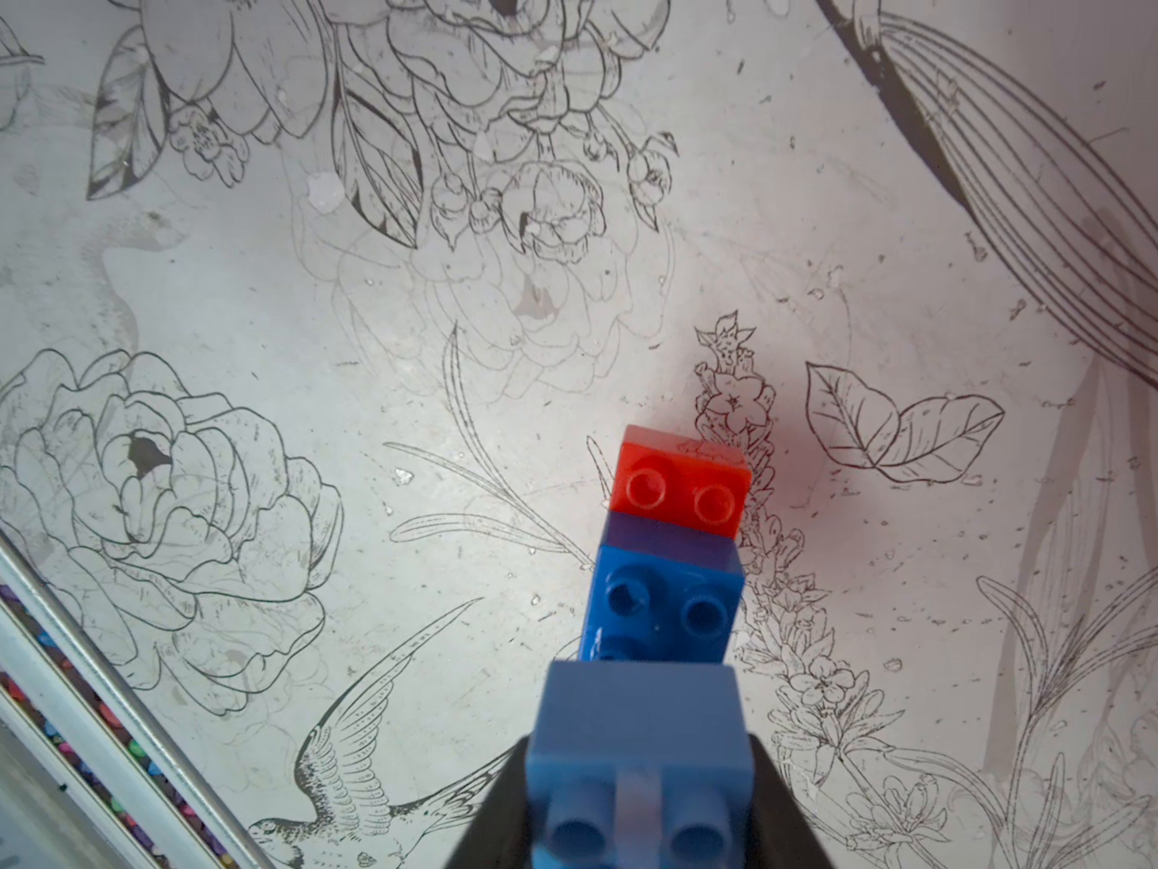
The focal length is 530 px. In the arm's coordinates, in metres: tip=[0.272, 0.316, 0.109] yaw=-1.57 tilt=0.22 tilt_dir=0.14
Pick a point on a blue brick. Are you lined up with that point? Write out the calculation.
Blue brick: at (667, 581)
Going straight down, the gripper lands at: (640, 769)
Gap right in the picture ≈ 0.005 m
Gap up in the picture ≈ 0.024 m
Picture right, in the arm's axes = (cos(yaw), sin(yaw)) = (cos(-1.57), sin(-1.57)) = (0.001, -1.000)
Picture up, in the arm's axes = (-sin(yaw), cos(yaw)) = (1.000, 0.001)
Move = gap right × picture right + gap up × picture up = 0.005 × (0.001, -1.000) + 0.024 × (1.000, 0.001) = (0.024, -0.005) m
Target = tip + move = (0.272, 0.316) + (0.024, -0.005) = (0.296, 0.311) m
Length of the move = √(0.024² + (-0.005)²) = 0.025 m
Lined up (within 0.02 m)? 0.025 ≥ 0.02, so no
